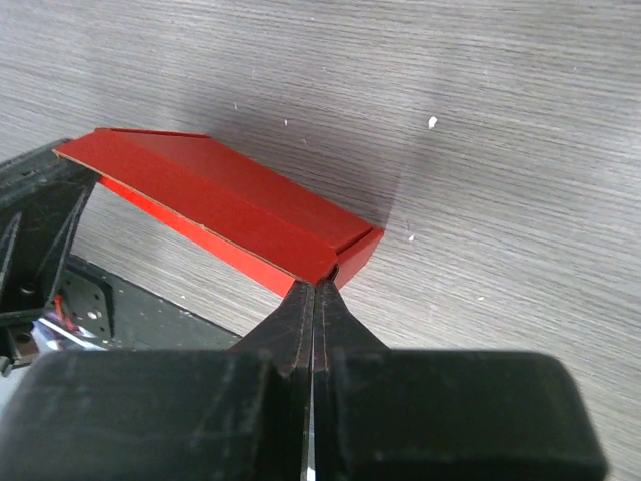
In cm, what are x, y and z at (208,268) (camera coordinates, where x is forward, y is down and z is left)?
(29.7, 2.1, 8.6)

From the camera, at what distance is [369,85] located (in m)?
0.193

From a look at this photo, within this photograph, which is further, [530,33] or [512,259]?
[512,259]

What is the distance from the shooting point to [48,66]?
28.6cm

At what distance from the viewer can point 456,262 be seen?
0.209 m

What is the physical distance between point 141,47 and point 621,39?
0.249m

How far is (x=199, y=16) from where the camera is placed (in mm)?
218

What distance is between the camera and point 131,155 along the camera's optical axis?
16.8 centimetres

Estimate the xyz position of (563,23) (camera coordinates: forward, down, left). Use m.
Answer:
(0.152, -0.085, -0.095)

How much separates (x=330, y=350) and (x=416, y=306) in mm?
160

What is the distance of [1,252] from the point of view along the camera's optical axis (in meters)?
0.167

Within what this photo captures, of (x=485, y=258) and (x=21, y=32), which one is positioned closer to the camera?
(x=485, y=258)

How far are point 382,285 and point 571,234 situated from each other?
10.1 cm

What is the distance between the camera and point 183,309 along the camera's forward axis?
0.330 meters

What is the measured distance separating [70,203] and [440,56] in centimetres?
18.0

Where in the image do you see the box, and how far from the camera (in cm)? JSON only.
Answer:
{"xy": [230, 204], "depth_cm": 15.6}

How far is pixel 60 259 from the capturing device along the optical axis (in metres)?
0.189

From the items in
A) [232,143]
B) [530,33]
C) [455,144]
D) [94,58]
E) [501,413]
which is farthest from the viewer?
[94,58]
